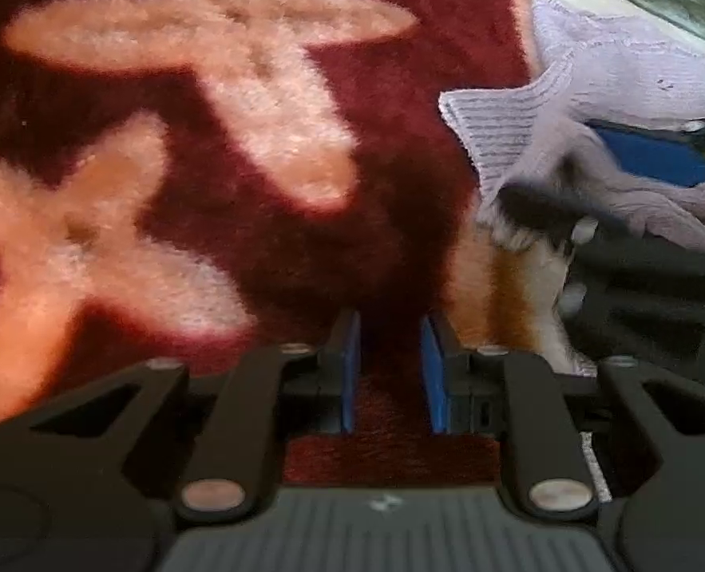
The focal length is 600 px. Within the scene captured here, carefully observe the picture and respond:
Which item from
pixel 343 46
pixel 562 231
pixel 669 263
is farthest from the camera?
pixel 343 46

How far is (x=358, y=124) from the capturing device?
0.703ft

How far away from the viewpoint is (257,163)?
0.629 ft

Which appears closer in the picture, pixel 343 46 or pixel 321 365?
pixel 321 365

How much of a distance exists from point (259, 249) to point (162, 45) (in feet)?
0.30

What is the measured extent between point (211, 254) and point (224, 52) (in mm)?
89

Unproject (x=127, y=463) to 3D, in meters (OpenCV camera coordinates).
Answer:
(-0.028, 0.023, 0.070)

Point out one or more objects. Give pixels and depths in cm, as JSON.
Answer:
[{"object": "dark red blanket", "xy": [140, 48], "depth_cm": 19.5}]

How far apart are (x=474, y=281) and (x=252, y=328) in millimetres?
75

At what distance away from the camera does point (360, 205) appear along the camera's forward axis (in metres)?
0.20

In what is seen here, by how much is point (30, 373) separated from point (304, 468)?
75mm

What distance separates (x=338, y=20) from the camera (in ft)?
0.80

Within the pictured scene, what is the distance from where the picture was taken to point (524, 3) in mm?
307

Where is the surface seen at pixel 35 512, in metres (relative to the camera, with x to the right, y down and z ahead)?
(-0.036, 0.027, 0.057)

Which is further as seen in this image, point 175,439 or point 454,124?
point 454,124

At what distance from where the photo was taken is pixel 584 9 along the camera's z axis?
1.058 feet

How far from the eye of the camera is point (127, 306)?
0.15 meters

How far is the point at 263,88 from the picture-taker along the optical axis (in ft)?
0.69
